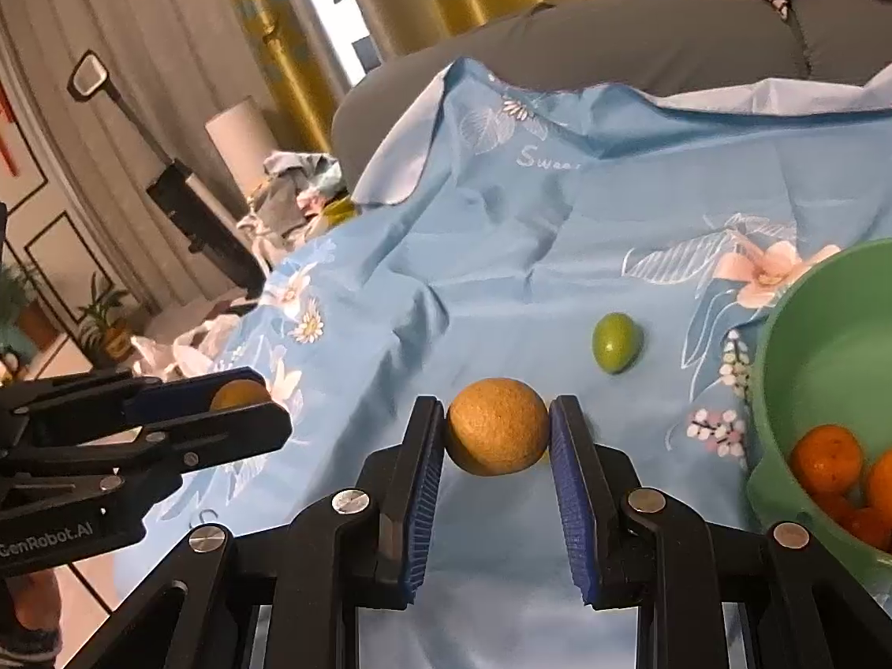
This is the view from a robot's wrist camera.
Query: Planning a pinch grasp: is the green oval fruit at (618, 340) narrower than the 7 centimetres finger gap?
A) No
B) Yes
Result: B)
Query: Find the depth of the yellow-green fruit at (496, 421).
A) 18.8 centimetres
B) 11.0 centimetres
C) 32.0 centimetres
D) 6.5 centimetres
Result: B)
Query: Which sits closer to the camera, the green oval fruit at (618, 340) or the bowl, in this frame?
A) the green oval fruit
B) the bowl
Result: B)
